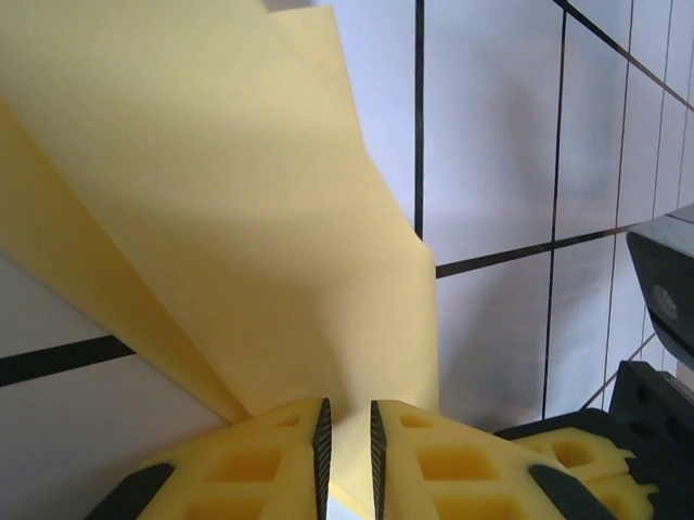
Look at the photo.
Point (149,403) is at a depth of 0.07 m.
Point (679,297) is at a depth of 0.11 m.
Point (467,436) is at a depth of 0.07 m.
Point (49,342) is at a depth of 0.06 m.
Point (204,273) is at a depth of 0.08 m.
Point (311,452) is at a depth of 0.07 m.
